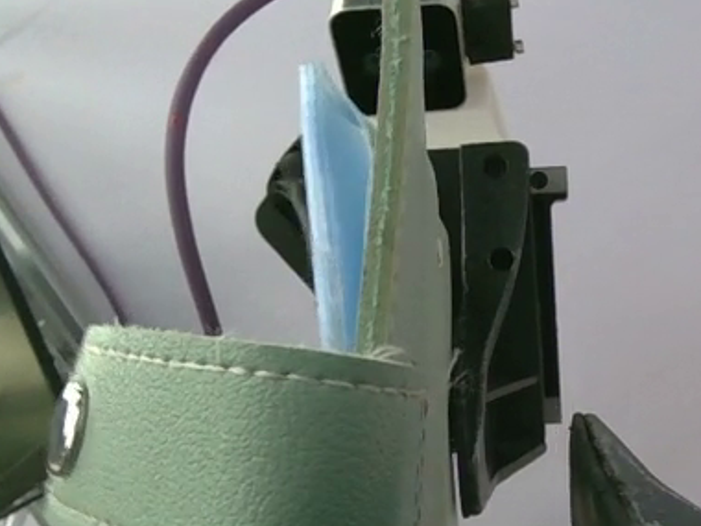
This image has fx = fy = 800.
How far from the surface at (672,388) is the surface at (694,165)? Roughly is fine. 20 centimeters
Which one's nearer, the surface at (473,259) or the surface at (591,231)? The surface at (473,259)
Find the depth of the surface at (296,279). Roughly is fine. 75 centimeters
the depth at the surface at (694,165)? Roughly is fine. 65 centimeters
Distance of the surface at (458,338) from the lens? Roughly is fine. 21 centimeters
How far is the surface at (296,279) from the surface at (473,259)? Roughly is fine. 52 centimeters
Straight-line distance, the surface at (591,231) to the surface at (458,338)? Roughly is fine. 51 centimeters
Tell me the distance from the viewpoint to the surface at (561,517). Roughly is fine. 71 centimeters
